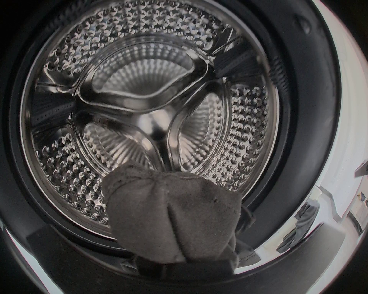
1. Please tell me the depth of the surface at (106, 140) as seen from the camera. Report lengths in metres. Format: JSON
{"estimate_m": 0.244}
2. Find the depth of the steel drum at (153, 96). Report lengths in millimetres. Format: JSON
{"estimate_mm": 230}
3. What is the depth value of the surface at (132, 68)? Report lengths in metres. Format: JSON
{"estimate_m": 0.203}
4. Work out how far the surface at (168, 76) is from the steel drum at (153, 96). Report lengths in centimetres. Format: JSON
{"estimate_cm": 6.9}
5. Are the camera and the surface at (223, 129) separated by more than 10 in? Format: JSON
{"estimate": true}
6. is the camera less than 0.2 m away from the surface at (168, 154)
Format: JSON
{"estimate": false}
